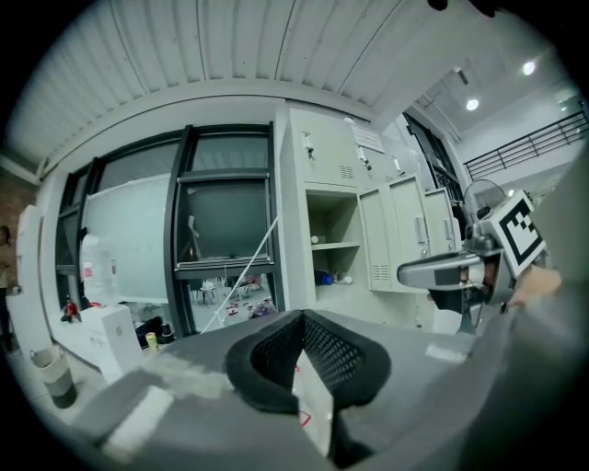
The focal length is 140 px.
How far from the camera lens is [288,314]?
10.0 cm

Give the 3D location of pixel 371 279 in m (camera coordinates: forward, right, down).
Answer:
(0.536, 0.304, 0.167)

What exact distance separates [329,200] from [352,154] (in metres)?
0.269

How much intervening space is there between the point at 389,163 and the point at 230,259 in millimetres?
1302

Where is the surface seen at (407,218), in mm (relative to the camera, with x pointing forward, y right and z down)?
(428, 392, -77)

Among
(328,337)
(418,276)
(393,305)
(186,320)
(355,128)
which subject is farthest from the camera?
(186,320)

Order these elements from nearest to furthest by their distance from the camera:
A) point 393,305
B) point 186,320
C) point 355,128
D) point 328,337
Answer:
point 328,337 → point 393,305 → point 355,128 → point 186,320

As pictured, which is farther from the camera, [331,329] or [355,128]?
[355,128]

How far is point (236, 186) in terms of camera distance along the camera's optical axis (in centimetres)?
120.2

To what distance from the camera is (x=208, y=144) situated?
1.226m

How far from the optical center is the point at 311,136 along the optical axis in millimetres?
548

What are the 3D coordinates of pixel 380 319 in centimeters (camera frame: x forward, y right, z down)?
(52.0, 36.4, 35.8)

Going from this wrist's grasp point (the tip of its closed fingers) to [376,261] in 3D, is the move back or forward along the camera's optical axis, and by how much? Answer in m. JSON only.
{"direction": "forward", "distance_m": 0.417}

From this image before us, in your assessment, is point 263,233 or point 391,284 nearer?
point 391,284

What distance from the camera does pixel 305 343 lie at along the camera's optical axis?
0.098m

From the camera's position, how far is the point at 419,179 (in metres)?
0.377

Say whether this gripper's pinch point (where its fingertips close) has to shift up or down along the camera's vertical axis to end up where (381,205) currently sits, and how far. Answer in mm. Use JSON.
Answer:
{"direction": "up", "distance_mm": 190}

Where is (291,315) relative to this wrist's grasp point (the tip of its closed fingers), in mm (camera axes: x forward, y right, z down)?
(-13, -14, 4)

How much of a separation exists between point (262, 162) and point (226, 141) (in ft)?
1.743

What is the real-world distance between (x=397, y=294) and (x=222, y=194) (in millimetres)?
1501

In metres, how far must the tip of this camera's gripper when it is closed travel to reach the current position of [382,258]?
0.518

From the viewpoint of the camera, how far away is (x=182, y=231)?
105.0 cm

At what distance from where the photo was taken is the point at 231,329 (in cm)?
7.2

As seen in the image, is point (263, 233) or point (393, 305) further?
point (263, 233)

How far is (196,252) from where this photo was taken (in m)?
1.121

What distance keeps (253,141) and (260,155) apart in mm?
242

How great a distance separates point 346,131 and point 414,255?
27.10 inches
